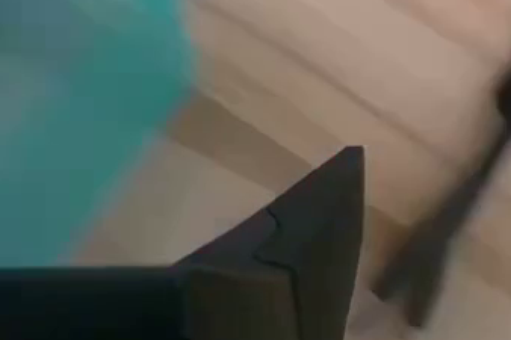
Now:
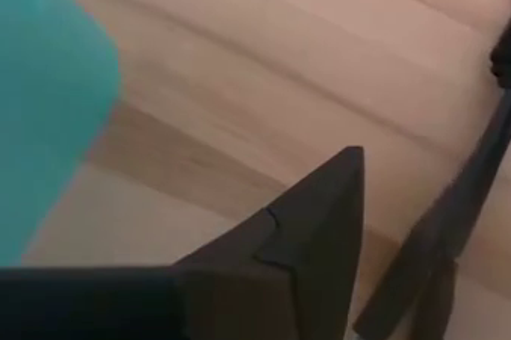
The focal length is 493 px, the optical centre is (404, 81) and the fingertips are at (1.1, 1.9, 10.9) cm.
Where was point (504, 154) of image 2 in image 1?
[494, 167]
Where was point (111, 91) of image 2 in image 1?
[184, 76]
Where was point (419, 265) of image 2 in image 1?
[423, 244]
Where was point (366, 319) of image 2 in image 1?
[380, 283]
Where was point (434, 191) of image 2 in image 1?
[433, 188]
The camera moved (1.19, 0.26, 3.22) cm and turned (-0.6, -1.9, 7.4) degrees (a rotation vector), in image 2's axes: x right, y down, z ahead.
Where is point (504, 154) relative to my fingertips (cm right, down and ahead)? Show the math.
In image 1: (494, 167)
Lens distortion: small
Without the rotation = (494, 167) rotated by (0.6, 1.9, -7.4) degrees = (521, 149)
Parallax in x = 521 - 504 = 17 px
Pixels from centre = 521 - 404 = 117 px
Depth = (focal length * move right - pixels from centre * move ahead) / parallax = (493 * 1.19 - 117 * 3.22) / 17 = (586.67 - 376.74) / 17 = 209.93 / 17 = 12.3 cm
Right of the camera = (x - centre x) * depth / focal length = (504 - 404) * 12.3 / 493 = 2.5 cm
Down from the camera = (y - centre y) * depth / focal length = (154 - 81) * 12.3 / 493 = 1.8 cm
Offset = (right, down, depth) - fingertips = (2.5, 1.8, 12.3) - (1.1, 1.9, 10.9) = (1.4, -0.1, 1.4) cm
Would the fingertips close on that exact spot? maybe
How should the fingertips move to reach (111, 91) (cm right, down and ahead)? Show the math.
In image 1: (184, 76)
Lens distortion: small
Without the rotation = (184, 76) rotated by (0.6, 1.9, -7.4) degrees = (204, 98)
Parallax in x = 204 - 111 = 93 px
Pixels from centre = 204 - 404 = -200 px
Depth = (focal length * move right - pixels from centre * move ahead) / parallax = (493 * 1.19 - (-200) * 3.22) / 93 = (586.67 - (-644)) / 93 = 1230.67 / 93 = 13.2 cm
Right of the camera = (x - centre x) * depth / focal length = (111 - 404) * 13.2 / 493 = -7.8 cm
Down from the camera = (y - centre y) * depth / focal length = (91 - 81) * 13.2 / 493 = 0.3 cm
Offset = (right, down, depth) - fingertips = (-7.8, 0.3, 13.2) - (1.1, 1.9, 10.9) = (-8.9, -1.6, 2.3) cm
Would the fingertips close on that exact spot? no
